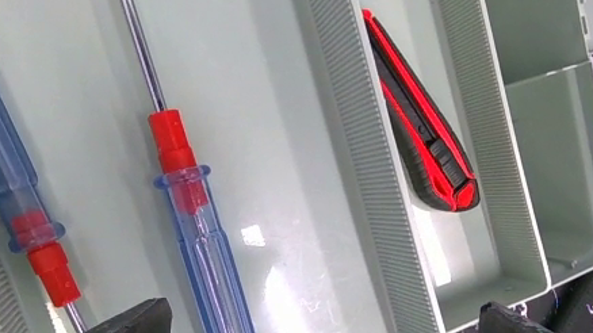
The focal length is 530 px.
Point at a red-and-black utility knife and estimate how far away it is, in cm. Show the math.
Location: (424, 123)
Edges: (365, 8), (457, 211)
Size in pixels = √((457 − 365)² + (211 − 8)²) = 223 px
Physical size ≈ 13.8 cm
Depth = focal length × physical size / size in pixels = 530 × 13.8 / 223 = 32.8 cm
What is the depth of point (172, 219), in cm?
22.5
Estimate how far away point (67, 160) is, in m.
0.21
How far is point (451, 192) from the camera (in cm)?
33.9
